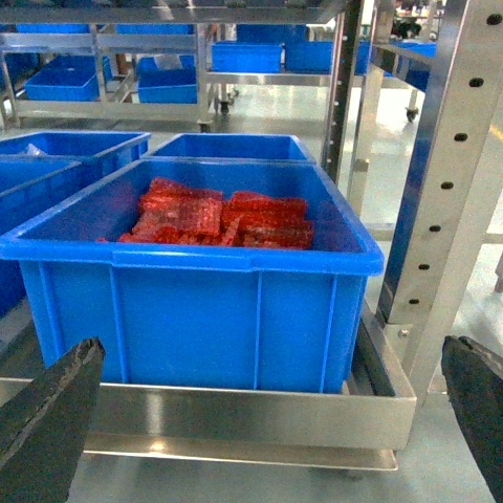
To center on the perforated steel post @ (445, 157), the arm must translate right.
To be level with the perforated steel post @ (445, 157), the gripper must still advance 0.345 m.
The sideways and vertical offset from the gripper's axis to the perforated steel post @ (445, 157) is 0.203 m right and 0.051 m down.
